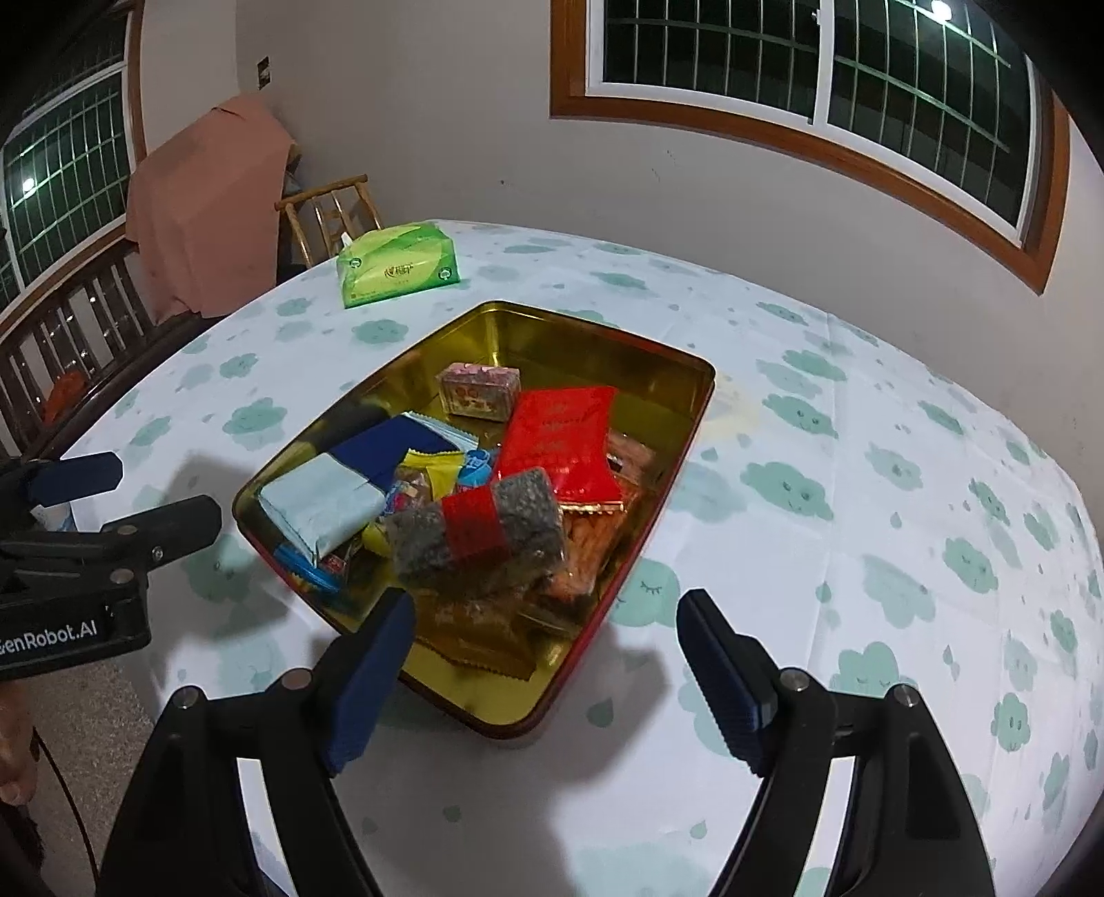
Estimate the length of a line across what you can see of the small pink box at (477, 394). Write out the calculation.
Actual span ≈ 3.6 cm
Opposite edges: (474, 418), (481, 364)
Span in pixels = √((481 - 474)² + (418 - 364)²) = 54 px
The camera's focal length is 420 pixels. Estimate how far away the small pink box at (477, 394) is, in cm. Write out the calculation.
Distance = focal length · actual span / span in pixels = 420 · 3.6 / 54 = 28.0 cm
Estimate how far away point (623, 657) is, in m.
0.177
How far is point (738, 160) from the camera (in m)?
0.792
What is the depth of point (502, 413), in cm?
26.9
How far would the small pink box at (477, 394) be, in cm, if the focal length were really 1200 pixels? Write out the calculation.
Distance = focal length · actual span / span in pixels = 1200 · 3.6 / 54 = 80.0 cm
